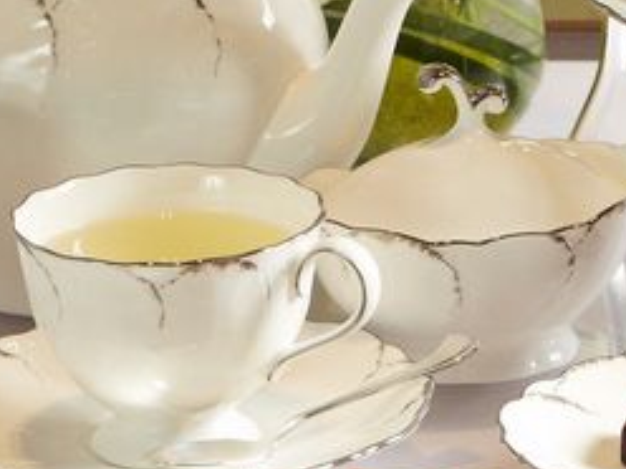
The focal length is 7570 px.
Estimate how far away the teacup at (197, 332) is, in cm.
220.7
